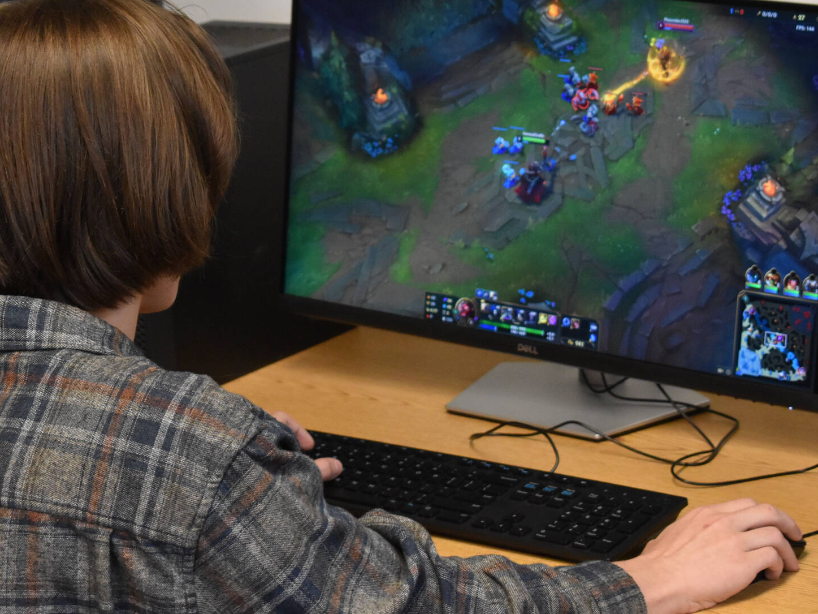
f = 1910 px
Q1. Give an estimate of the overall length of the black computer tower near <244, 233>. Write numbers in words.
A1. thirty-three centimetres

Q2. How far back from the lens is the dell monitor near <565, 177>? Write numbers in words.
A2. one hundred sixty-two centimetres

